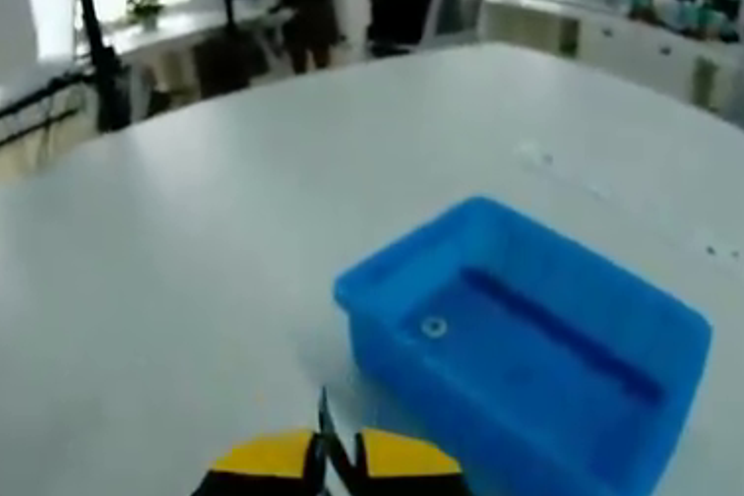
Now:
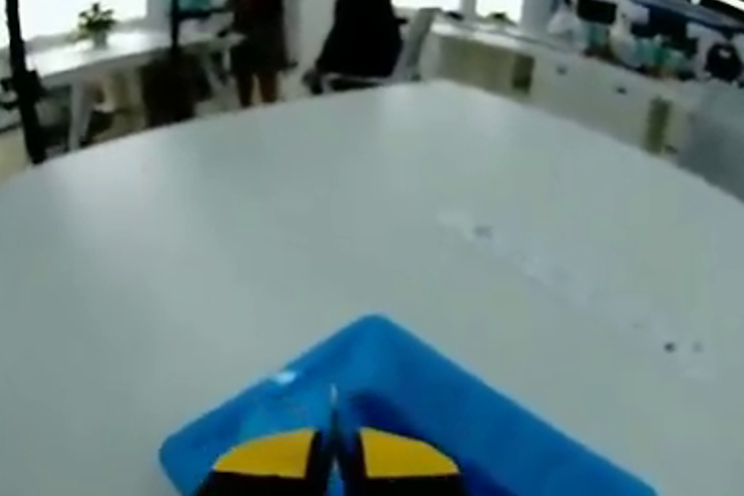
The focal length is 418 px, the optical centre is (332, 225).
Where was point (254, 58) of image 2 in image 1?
[305, 32]
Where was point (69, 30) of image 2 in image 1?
[118, 17]
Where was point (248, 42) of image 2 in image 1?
[299, 17]
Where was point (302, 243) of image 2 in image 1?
[398, 171]
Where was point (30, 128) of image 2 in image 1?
[107, 102]
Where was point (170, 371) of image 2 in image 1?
[302, 268]
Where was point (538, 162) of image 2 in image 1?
[591, 109]
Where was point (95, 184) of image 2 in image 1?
[192, 138]
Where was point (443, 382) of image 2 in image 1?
[539, 247]
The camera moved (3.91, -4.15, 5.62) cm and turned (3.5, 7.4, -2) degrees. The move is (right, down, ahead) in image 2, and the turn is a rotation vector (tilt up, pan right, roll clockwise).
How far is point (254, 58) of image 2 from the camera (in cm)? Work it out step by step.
In image 1: (305, 32)
Lens distortion: too large to triangulate
Estimated depth ≈ 230.8 cm
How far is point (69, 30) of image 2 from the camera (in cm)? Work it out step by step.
In image 1: (118, 17)
Lens distortion: too large to triangulate
Estimated depth ≈ 301.1 cm
